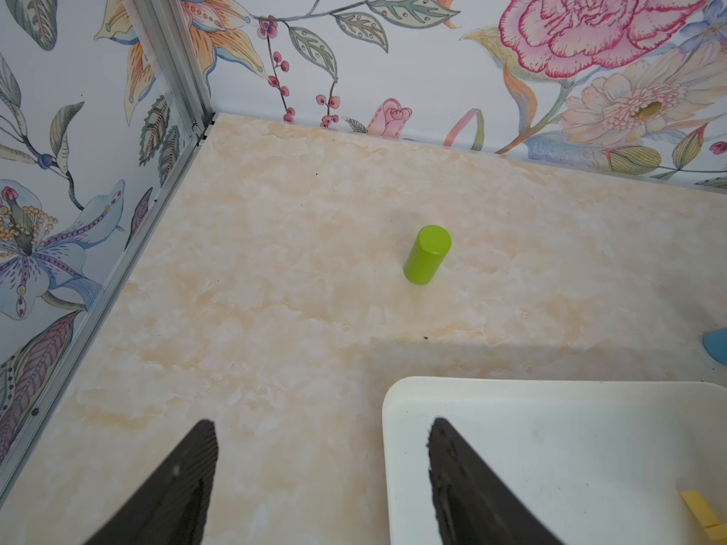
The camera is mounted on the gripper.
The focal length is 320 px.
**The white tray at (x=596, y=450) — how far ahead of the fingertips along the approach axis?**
About 9.5 cm.

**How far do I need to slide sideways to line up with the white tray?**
21.4 cm right.

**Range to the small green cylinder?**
About 27.6 cm.

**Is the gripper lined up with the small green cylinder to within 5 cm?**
No.

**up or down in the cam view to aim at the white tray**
Down.

